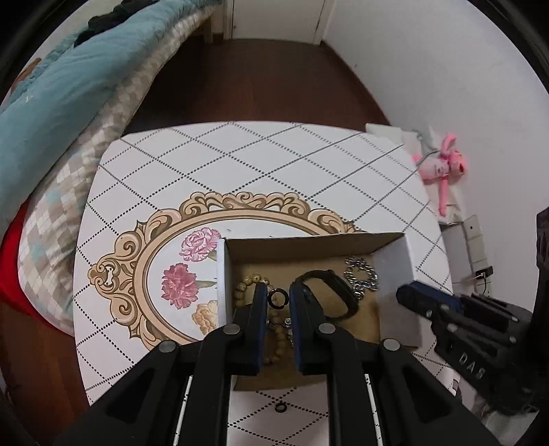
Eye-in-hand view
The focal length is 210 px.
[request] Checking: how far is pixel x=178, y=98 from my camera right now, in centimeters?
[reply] roughly 89 centimetres
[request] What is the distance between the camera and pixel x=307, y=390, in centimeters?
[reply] roughly 18 centimetres
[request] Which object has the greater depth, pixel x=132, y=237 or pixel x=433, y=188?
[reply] pixel x=433, y=188
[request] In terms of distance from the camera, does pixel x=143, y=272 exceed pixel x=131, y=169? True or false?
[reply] false
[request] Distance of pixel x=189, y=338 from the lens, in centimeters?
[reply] roughly 19 centimetres
